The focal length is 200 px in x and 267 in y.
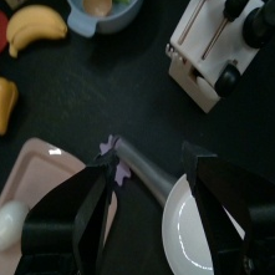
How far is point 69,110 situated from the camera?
29.8cm

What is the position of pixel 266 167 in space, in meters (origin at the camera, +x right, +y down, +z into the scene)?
(0.186, 0.032, 0.277)

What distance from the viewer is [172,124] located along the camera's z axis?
0.952ft

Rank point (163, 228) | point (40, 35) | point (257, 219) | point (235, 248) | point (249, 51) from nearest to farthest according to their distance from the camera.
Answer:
1. point (257, 219)
2. point (235, 248)
3. point (249, 51)
4. point (163, 228)
5. point (40, 35)

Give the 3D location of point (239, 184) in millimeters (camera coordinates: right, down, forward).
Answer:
(44, 15, 84)

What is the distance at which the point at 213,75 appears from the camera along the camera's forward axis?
18.9 centimetres

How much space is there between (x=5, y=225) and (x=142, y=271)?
17.8 centimetres

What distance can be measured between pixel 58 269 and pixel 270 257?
2.88 inches

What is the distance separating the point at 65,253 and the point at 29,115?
274 millimetres

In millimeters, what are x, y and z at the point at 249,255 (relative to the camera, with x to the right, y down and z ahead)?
(42, 33, 73)

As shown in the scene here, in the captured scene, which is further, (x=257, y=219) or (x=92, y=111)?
(x=92, y=111)

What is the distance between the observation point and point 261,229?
0.07 m

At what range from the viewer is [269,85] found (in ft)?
0.96

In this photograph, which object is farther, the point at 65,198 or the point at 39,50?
the point at 39,50

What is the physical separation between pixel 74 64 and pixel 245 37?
241mm

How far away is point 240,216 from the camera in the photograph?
3.02 inches

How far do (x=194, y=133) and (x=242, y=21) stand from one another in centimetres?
13.8

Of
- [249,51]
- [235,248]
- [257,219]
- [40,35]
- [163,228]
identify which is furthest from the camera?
[40,35]

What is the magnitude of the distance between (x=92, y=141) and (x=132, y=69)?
0.10 metres

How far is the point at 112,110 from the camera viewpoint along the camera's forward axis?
296mm

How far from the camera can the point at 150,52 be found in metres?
0.31

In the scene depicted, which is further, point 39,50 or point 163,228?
point 39,50

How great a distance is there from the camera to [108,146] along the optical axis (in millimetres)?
282
